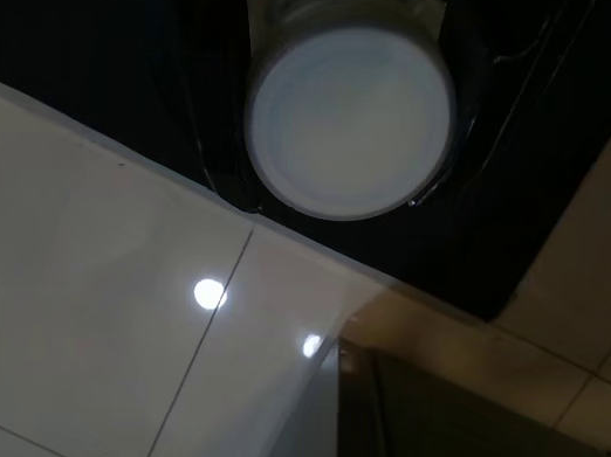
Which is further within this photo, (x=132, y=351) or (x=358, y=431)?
(x=132, y=351)

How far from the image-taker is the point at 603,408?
83.4 cm

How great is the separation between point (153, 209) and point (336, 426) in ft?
1.582

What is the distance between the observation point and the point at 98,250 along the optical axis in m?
0.813

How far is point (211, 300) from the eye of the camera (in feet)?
2.698

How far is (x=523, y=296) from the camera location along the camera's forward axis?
808 millimetres

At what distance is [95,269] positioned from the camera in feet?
2.691

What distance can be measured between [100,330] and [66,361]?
0.098 meters

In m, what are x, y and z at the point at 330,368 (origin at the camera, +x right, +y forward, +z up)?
(0.038, 0.707, -0.216)

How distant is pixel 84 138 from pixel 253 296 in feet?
1.273

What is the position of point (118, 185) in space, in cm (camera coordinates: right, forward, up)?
(-31.7, 78.6, 7.3)

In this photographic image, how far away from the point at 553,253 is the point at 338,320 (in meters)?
0.382

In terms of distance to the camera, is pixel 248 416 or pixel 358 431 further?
pixel 248 416

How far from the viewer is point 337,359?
690 millimetres

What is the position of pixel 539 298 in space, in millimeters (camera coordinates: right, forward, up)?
(405, 808, -122)

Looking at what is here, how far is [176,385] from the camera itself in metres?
0.857

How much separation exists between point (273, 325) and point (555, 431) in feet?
1.780

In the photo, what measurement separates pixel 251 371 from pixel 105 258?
33.1 centimetres

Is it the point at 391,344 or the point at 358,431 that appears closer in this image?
the point at 358,431

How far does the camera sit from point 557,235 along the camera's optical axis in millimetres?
787

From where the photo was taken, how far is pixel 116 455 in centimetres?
89.3
